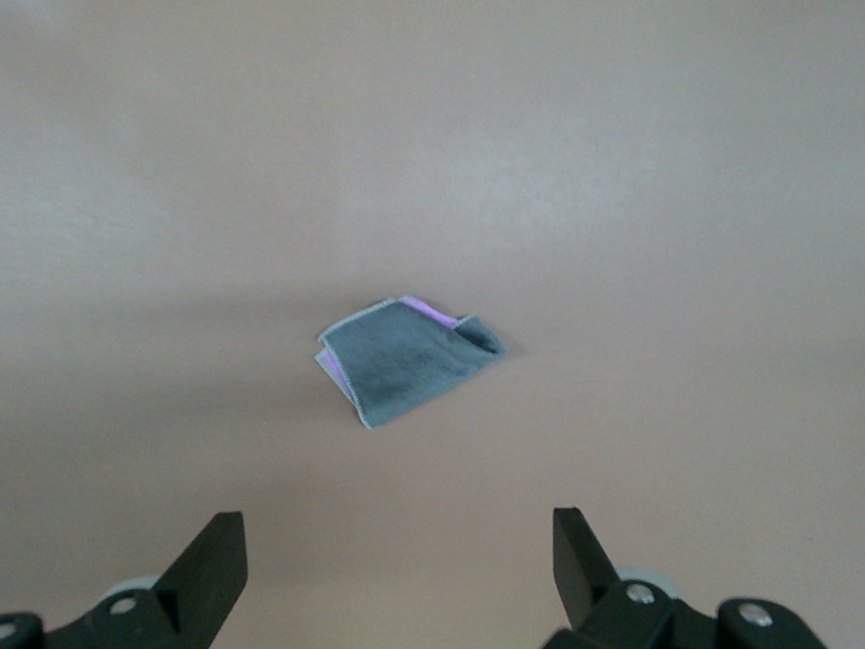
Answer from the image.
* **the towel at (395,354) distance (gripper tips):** 41.3 centimetres
